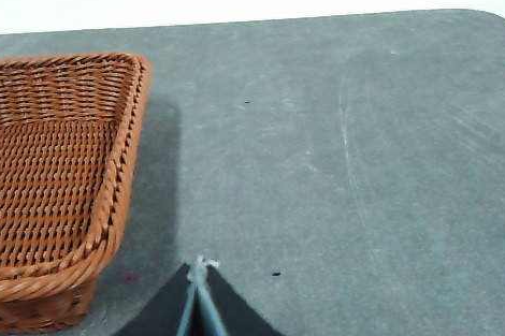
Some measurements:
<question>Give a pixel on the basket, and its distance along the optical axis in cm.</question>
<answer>(x=1, y=193), 35.6 cm</answer>
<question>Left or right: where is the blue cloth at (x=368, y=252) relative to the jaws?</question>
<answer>I don't see the blue cloth anywhere in the frame.</answer>
